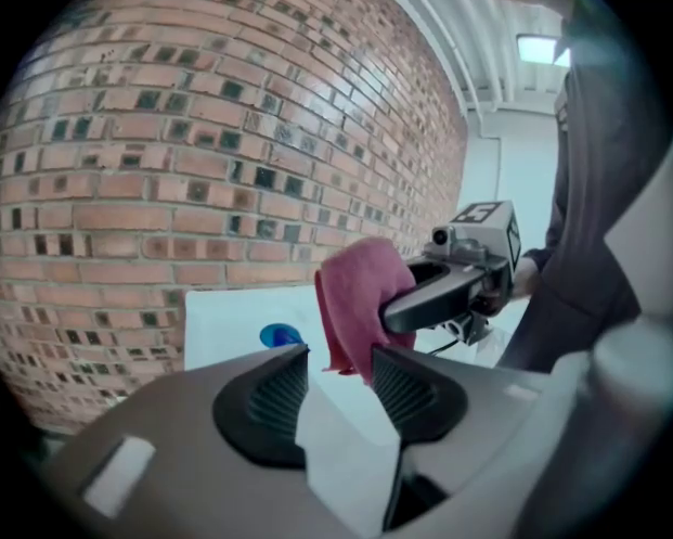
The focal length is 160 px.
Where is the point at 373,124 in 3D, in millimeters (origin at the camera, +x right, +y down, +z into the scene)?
(132, -518, 460)

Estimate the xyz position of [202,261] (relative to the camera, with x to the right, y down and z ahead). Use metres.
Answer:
(-0.309, -0.018, 0.313)

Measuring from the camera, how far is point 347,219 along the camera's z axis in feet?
1.795

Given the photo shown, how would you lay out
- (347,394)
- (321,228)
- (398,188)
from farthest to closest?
(398,188)
(321,228)
(347,394)

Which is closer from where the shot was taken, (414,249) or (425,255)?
(425,255)

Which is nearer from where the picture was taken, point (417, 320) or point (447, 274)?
point (417, 320)

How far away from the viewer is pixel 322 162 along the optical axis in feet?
1.352

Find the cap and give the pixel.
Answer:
(276,335)

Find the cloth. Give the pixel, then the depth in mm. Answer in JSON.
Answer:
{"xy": [360, 296], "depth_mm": 112}

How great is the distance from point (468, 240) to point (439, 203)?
118.8cm

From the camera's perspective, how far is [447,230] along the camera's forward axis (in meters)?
0.158

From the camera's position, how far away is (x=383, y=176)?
22.91 inches

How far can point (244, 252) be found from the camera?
37.2 centimetres

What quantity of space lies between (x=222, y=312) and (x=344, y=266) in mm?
353

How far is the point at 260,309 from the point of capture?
1.271 feet

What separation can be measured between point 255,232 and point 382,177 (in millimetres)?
510

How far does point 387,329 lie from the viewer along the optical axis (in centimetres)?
11.0

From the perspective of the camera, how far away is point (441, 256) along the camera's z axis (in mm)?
164

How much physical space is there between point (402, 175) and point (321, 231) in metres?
0.497
